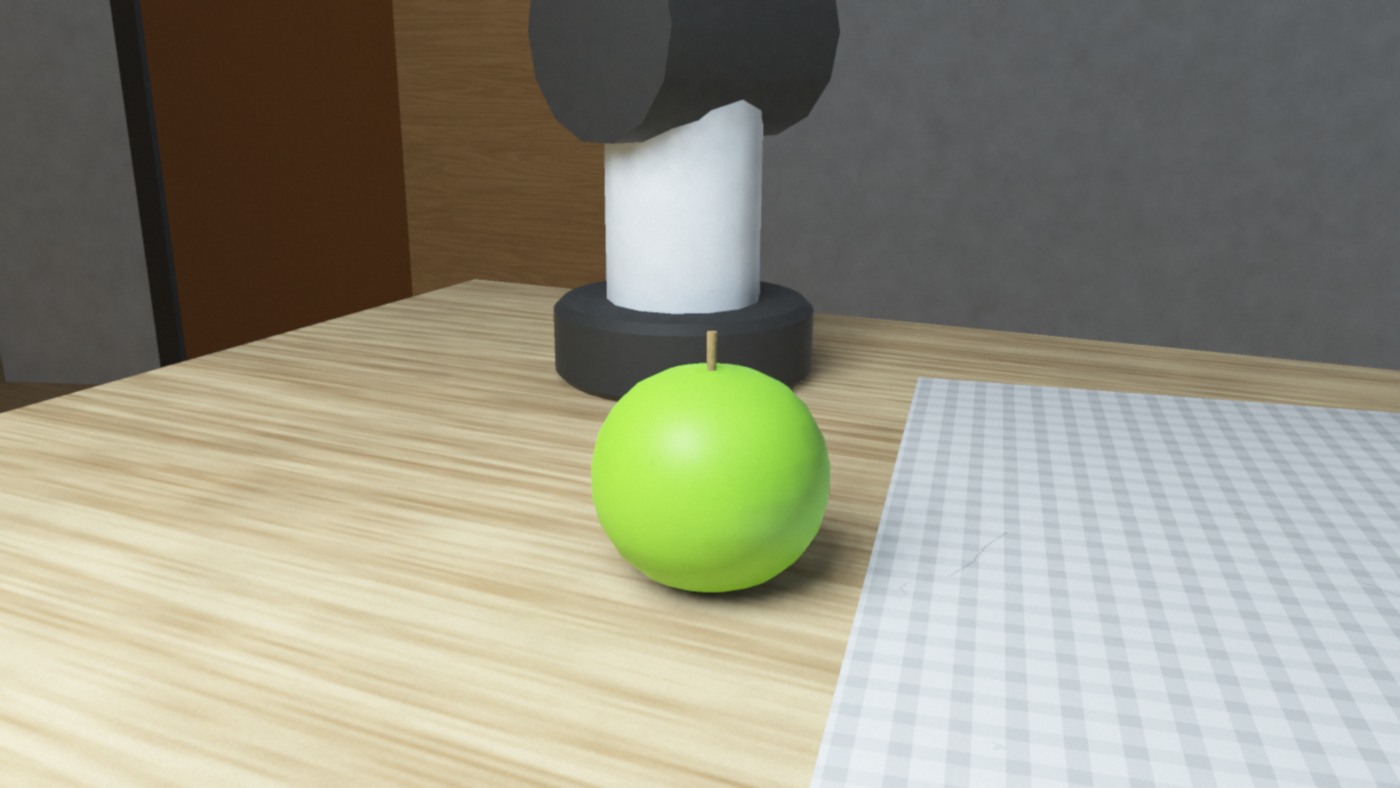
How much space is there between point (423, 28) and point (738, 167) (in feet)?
4.003

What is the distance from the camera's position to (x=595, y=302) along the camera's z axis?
0.479 m

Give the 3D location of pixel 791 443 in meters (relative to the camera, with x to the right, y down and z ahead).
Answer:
(0.023, 0.012, 0.270)

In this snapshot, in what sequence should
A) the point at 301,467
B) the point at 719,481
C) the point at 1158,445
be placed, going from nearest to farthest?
the point at 719,481
the point at 301,467
the point at 1158,445

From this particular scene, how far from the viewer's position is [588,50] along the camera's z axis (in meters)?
0.433

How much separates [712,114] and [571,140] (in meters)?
1.078

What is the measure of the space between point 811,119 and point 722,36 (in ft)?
7.231

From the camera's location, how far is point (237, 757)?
22.1 centimetres

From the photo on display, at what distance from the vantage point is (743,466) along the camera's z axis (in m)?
0.262

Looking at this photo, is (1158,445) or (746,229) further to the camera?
(746,229)

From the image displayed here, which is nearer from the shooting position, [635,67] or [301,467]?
[301,467]

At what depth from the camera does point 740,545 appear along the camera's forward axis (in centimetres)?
26.5

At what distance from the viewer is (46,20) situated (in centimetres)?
261.9

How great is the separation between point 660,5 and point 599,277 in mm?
1121

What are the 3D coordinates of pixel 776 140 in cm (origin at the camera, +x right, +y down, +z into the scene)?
(18.0, -59.5, 256.7)

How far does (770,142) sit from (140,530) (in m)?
2.352

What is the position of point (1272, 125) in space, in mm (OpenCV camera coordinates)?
(1294, -607, 2472)

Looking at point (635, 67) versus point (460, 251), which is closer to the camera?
point (635, 67)

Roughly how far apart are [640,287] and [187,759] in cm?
28.0

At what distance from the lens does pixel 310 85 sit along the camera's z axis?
5.591 ft

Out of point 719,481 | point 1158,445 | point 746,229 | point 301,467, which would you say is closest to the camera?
point 719,481

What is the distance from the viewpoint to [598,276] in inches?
59.57

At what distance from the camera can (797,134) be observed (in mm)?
2559
